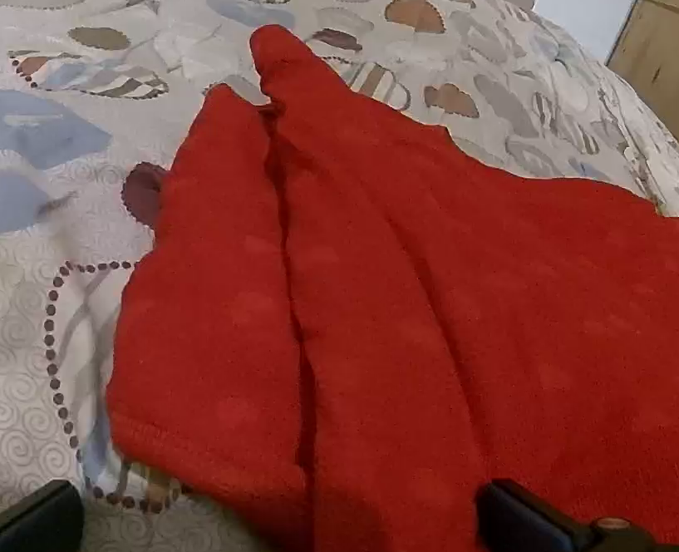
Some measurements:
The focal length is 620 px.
Given pixel 35,404 and pixel 51,52, the farther one from the lens is pixel 51,52.
In camera coordinates, pixel 302,376 has a depth of 14.4 cm.
From the lens, pixel 535,513 is about 11.4 cm away.
A straight line from pixel 234,501 to pixel 51,52 would be 26.8 cm long.
Pixel 265,363 is at a depth of 14.4 cm.
